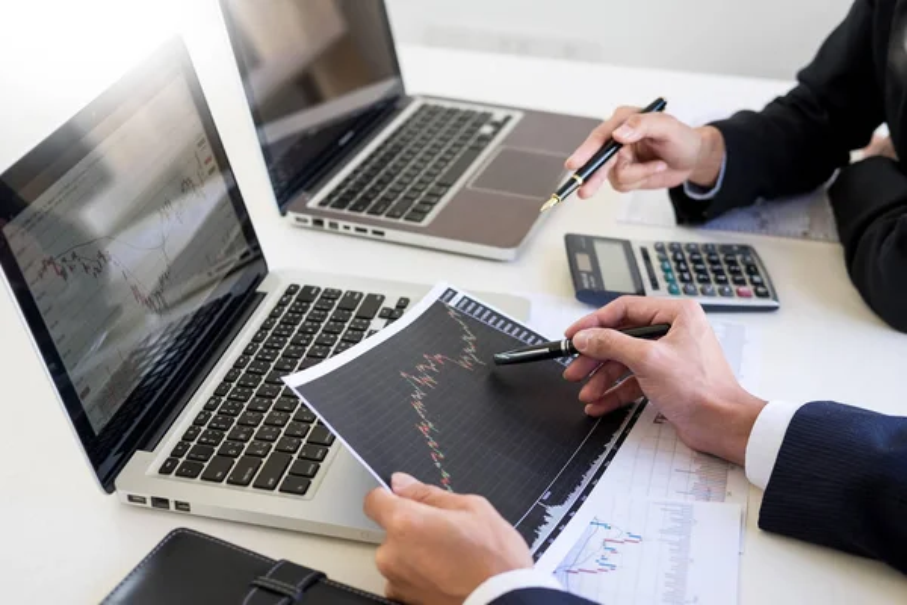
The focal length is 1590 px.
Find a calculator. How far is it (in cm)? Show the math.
Location: (670, 273)
Edge pixels: (569, 262), (771, 283)
Span in the image = √((771 − 569)² + (283 − 262)²) = 203 px
True span ≈ 17.6 cm
Depth = focal length × true span / span in the image = 1590 × 17.6 / 203 = 137.9 cm
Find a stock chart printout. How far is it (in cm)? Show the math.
Location: (466, 413)
Edge pixels: (324, 362), (602, 471)
Span in the image = √((602 − 324)² + (471 − 362)²) = 299 px
True span ≈ 21.8 cm
Depth = focal length × true span / span in the image = 1590 × 21.8 / 299 = 115.9 cm
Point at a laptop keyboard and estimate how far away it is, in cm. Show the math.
Location: (271, 409)
Edge pixels: (213, 481), (349, 291)
Span in the image = √((349 − 213)² + (481 − 291)²) = 234 px
True span ≈ 17.5 cm
Depth = focal length × true span / span in the image = 1590 × 17.5 / 234 = 118.9 cm
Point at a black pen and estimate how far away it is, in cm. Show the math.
Location: (569, 347)
Edge pixels: (495, 360), (670, 327)
Span in the image = √((670 − 495)² + (360 − 327)²) = 178 px
True span ≈ 13.6 cm
Depth = focal length × true span / span in the image = 1590 × 13.6 / 178 = 121.5 cm
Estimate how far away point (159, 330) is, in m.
1.193
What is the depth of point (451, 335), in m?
1.243
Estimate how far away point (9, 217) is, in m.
1.037
